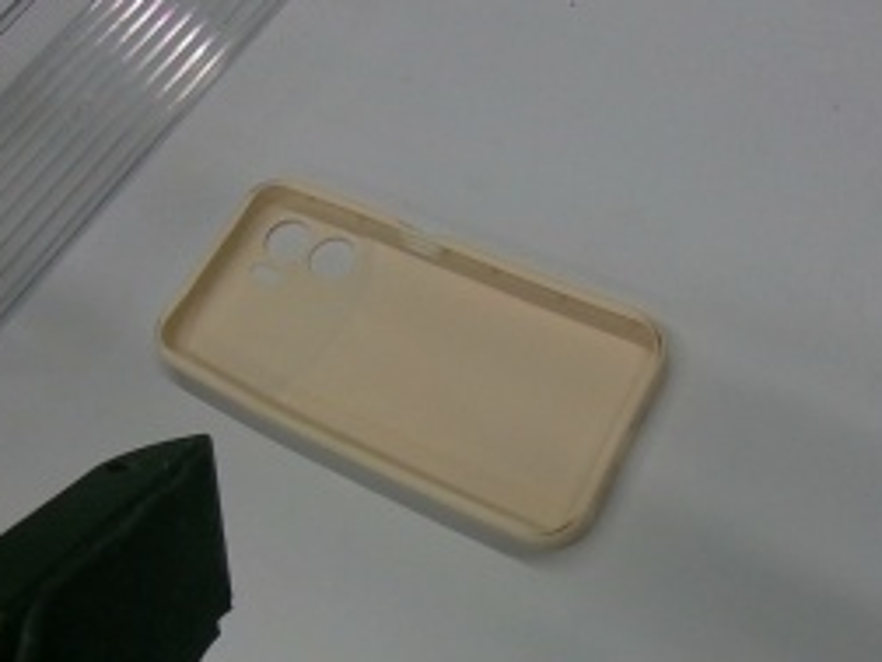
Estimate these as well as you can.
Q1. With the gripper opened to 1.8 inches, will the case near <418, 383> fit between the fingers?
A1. Nope.

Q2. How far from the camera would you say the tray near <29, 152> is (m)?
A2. 0.324 metres.

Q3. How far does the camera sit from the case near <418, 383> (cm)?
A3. 25.4 centimetres.

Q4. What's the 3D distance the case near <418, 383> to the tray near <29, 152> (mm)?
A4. 215 millimetres.

